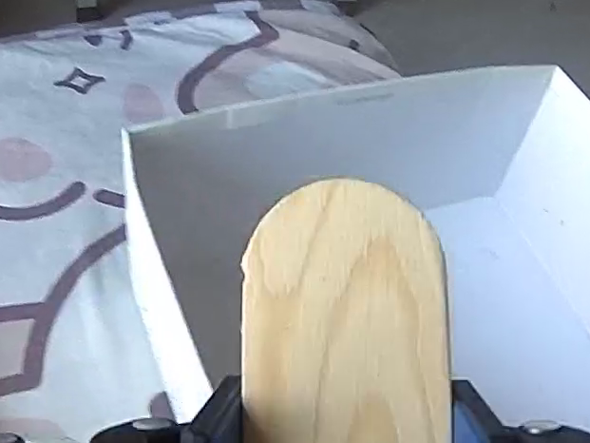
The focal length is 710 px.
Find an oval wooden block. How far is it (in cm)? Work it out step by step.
Location: (347, 318)
Endpoints: (242, 384), (449, 384)
Size in the image = 449 - 242 = 207 px
Real size ≈ 4.1 cm
Distance from the camera = focal length * real size / size in the image = 710 * 4.1 / 207 = 14.1 cm
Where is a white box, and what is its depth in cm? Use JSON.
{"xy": [547, 216], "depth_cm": 45.1}
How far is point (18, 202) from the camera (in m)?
0.415
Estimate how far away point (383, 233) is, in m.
0.142
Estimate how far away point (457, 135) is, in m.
0.425
